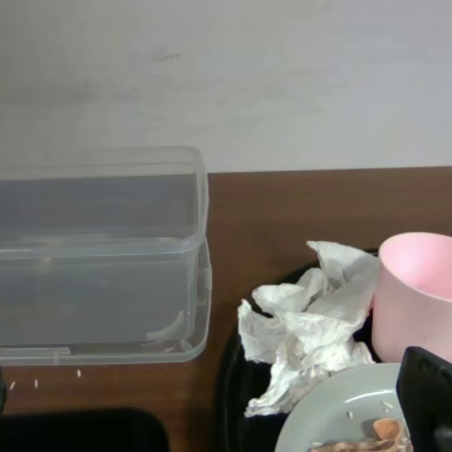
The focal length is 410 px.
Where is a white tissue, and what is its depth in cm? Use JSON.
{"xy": [299, 339], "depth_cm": 28.5}
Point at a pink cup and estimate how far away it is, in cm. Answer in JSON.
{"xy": [445, 283], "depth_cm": 29.8}
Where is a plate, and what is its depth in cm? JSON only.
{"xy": [358, 393], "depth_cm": 26.8}
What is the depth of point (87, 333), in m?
0.322
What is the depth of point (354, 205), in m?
0.528
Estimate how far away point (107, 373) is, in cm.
30.6
